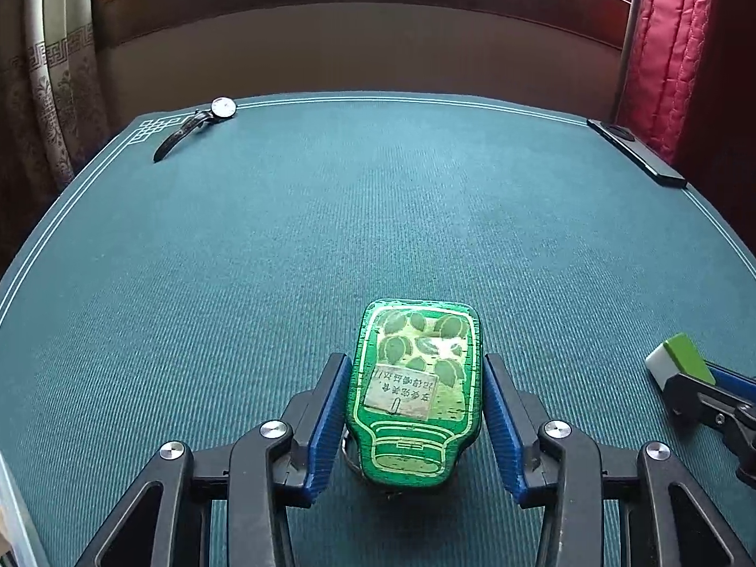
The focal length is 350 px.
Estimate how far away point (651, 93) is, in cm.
42.9
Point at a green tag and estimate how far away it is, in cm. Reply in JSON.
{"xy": [413, 407], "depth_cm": 9.8}
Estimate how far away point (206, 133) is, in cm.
31.2
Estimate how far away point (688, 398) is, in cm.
12.5
